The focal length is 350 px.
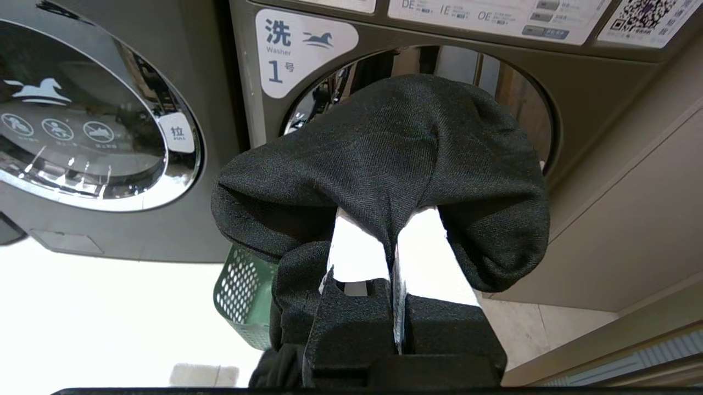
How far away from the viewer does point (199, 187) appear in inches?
32.95

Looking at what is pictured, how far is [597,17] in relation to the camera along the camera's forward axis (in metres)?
0.471

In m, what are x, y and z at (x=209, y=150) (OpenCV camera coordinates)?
(-0.303, -0.106, 0.753)

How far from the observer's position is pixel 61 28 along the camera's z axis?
54.0cm

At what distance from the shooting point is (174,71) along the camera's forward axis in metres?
0.602

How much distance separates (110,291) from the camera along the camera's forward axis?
107.6 cm

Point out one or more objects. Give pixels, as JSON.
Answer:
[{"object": "dark garment", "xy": [384, 165]}]

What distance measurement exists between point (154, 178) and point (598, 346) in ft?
3.031

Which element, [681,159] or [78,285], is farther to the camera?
[78,285]

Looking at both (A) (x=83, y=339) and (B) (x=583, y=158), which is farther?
(A) (x=83, y=339)

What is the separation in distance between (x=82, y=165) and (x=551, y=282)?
4.144 feet

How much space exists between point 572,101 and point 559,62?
0.297 feet

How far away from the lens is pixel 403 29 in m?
0.495

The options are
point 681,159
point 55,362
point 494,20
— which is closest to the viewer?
point 494,20

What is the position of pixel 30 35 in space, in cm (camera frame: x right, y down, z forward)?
(-50.1, -25.5, 55.6)

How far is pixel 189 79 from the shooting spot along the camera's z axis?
616mm

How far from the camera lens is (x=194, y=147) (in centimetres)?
73.9

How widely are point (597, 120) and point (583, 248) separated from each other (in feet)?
1.413
